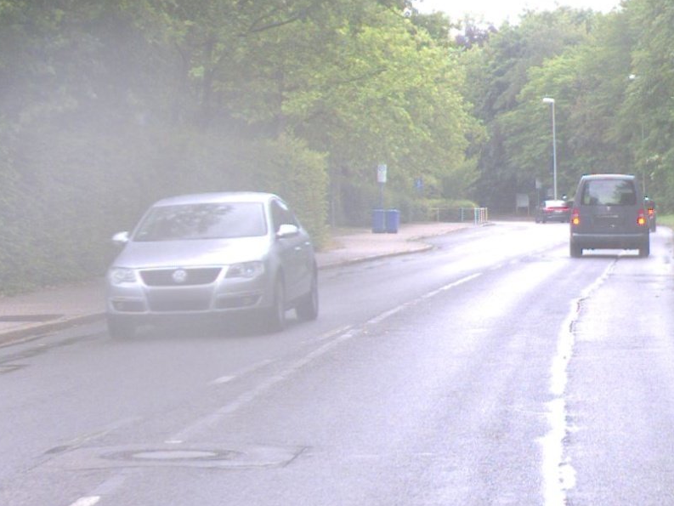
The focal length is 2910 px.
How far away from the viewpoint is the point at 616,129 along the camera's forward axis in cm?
2653

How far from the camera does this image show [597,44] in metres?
26.5

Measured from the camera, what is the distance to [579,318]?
87.5ft

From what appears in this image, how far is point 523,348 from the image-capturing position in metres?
25.9

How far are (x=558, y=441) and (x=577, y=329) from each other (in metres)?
12.3

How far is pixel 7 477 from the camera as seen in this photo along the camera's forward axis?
50.2 ft

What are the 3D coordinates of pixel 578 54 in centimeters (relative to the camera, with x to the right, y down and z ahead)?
(220, -180, 2649)

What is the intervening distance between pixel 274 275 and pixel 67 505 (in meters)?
16.3

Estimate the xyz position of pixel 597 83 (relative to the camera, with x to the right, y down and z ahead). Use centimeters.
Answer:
(238, -154, 2654)

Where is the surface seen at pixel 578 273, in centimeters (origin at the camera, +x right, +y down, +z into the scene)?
(221, 19, 2663)

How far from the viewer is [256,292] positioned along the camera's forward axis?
97.7 feet

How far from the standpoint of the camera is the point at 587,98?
87.1ft

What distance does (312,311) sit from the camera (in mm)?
30311

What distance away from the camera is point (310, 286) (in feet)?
98.8
